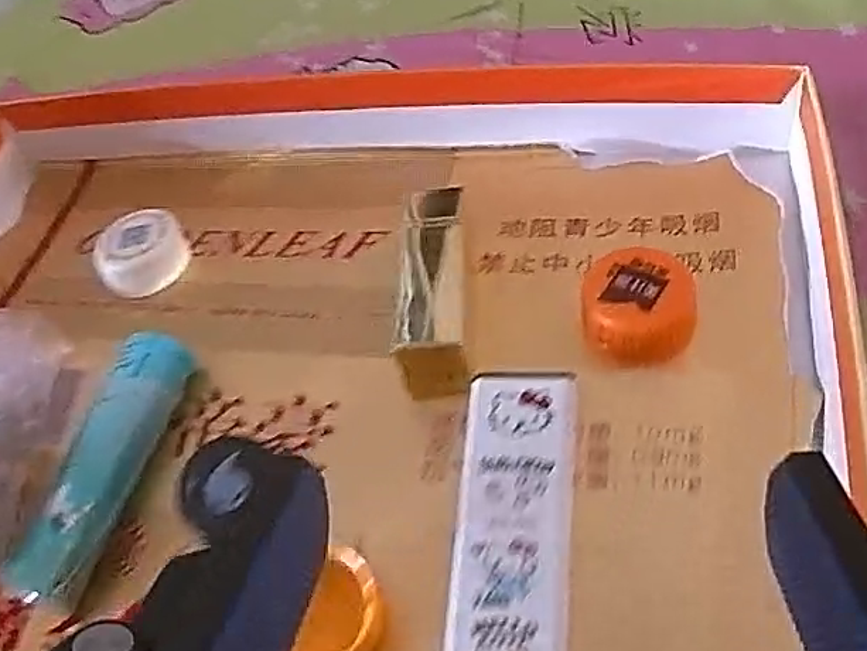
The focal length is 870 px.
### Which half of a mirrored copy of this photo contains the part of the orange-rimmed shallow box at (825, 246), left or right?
Left.

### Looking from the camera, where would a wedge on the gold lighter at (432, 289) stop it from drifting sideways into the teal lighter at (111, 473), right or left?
Left.

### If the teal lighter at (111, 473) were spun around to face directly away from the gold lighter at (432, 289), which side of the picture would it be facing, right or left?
Left.

